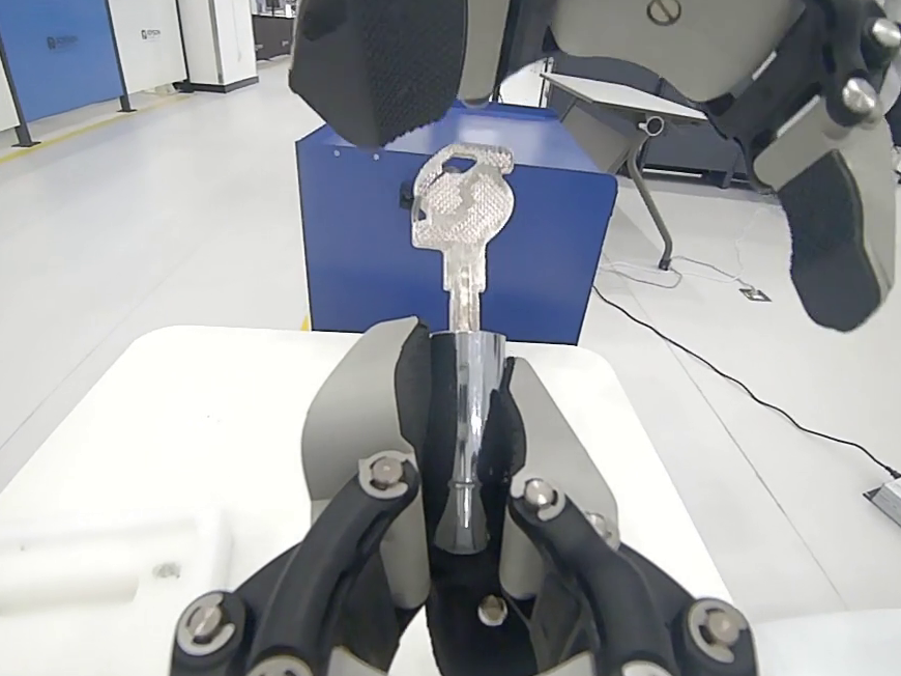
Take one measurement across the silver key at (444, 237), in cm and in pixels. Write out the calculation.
True span ~ 2.1 cm
Edges: (412, 237), (493, 237)
Span in the image = 493 - 412 = 81 px
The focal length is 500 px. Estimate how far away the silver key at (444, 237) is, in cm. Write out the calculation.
Depth = focal length * true span / span in the image = 500 * 2.1 / 81 = 13.0 cm
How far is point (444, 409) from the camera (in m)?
0.11
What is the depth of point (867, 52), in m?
0.11
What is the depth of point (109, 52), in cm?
406.9
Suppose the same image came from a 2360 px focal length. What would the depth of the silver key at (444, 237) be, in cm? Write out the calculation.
Depth = focal length * true span / span in the image = 2360 * 2.1 / 81 = 61.2 cm
